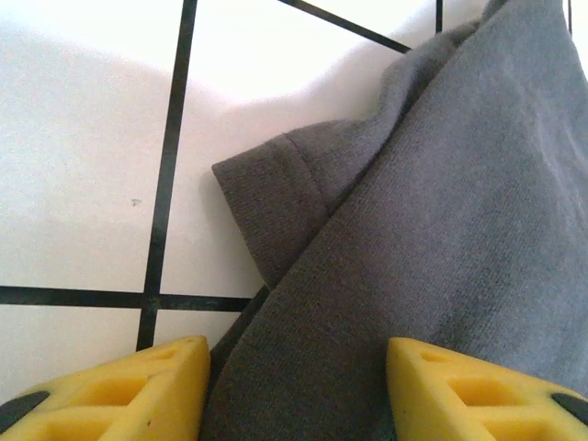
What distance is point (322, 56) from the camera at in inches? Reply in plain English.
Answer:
From where the picture was taken, point (322, 56) is about 4.8 inches away.
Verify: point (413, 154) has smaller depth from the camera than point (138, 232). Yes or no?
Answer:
no
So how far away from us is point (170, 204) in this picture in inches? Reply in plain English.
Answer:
Point (170, 204) appears at a camera distance of 3.8 inches.
